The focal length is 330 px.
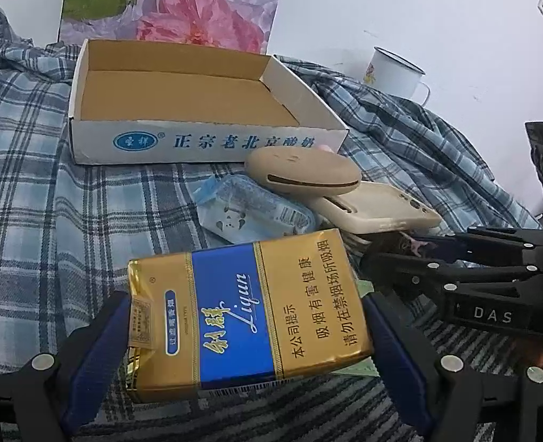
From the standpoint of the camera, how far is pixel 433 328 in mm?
191

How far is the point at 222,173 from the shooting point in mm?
256

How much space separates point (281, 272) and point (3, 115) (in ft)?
0.904

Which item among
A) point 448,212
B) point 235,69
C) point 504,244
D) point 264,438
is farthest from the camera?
point 235,69

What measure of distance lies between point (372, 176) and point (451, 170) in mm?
162

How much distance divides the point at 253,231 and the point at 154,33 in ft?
1.086

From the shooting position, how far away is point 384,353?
0.304 ft

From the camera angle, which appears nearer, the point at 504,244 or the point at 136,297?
the point at 136,297

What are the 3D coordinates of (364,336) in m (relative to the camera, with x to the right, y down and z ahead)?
(0.032, 0.039, 0.102)

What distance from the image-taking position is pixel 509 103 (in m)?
0.931

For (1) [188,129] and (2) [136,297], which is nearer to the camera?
(2) [136,297]

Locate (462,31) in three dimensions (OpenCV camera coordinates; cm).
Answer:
(49.7, -46.9, 62.3)

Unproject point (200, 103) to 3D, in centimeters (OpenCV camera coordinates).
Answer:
(-7.3, -12.1, 31.8)

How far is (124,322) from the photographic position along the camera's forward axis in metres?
0.098

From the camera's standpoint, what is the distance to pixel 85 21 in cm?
31.3

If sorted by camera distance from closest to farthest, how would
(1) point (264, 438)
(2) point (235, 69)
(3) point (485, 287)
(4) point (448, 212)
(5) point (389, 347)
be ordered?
(5) point (389, 347) < (1) point (264, 438) < (3) point (485, 287) < (4) point (448, 212) < (2) point (235, 69)

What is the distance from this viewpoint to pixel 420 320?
0.195 meters

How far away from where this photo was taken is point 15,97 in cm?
22.5

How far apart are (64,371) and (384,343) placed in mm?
92

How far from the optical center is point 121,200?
0.649ft

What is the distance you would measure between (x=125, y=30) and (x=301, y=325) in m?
0.418

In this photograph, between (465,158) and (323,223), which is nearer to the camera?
(323,223)

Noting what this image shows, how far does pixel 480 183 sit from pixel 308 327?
410mm
